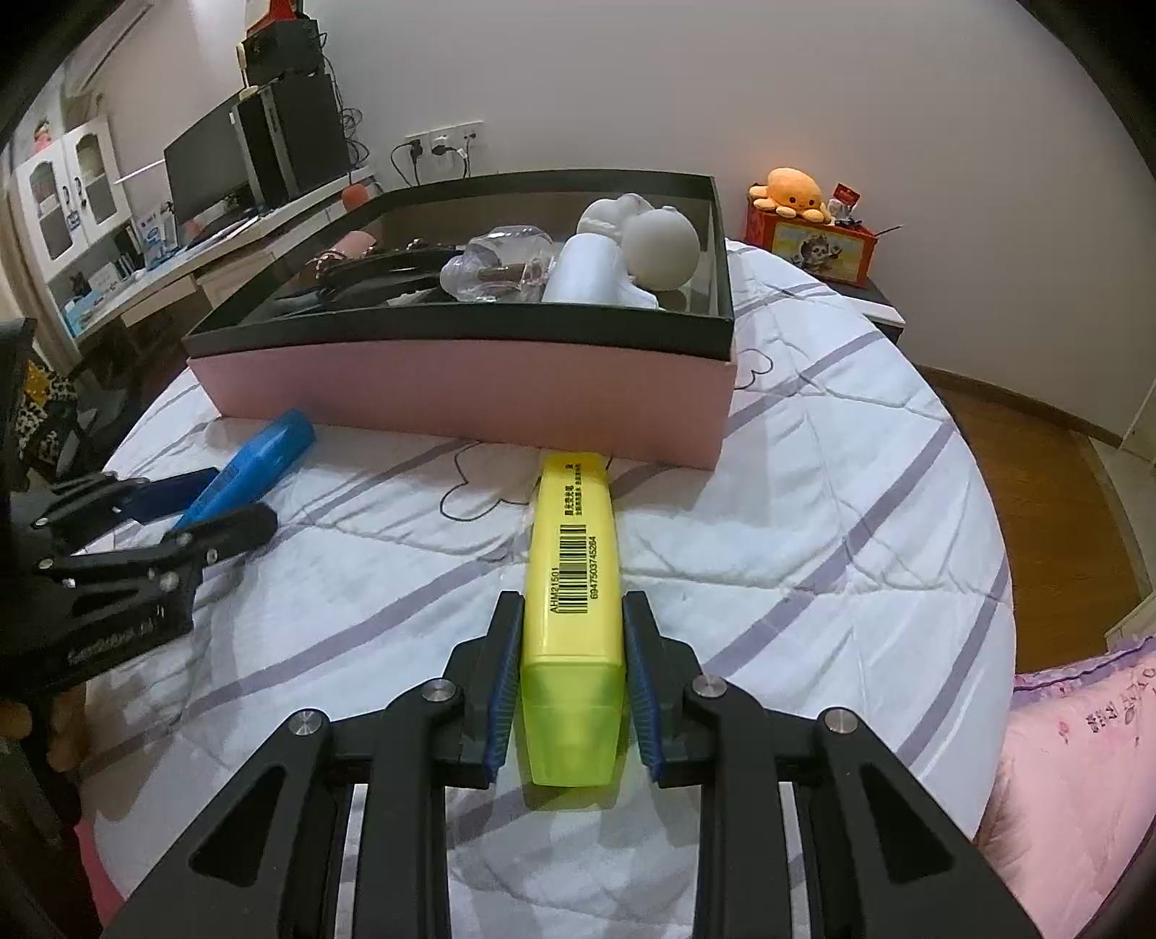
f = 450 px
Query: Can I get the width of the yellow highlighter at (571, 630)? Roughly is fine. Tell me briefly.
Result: I'd estimate 2 centimeters.
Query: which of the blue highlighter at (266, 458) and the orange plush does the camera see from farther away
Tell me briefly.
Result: The orange plush is further.
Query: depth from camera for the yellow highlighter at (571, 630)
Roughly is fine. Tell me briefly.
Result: The yellow highlighter at (571, 630) sits about 10 centimeters away.
